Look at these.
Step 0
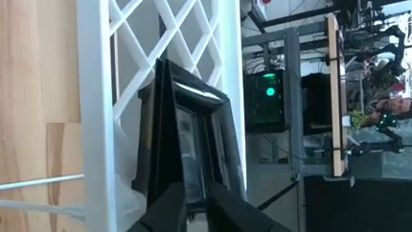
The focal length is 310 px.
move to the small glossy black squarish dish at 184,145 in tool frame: left 0.3 centimetres, up 0.8 centimetres, forward 2.8 centimetres
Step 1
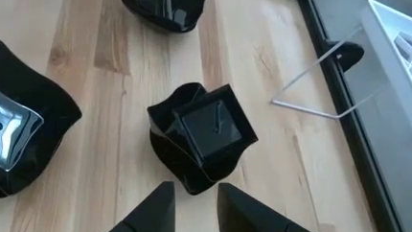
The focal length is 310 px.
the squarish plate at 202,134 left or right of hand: right
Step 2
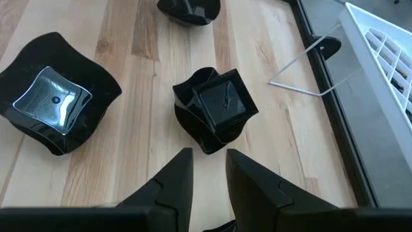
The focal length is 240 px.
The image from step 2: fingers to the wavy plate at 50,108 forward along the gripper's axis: 12.5 centimetres
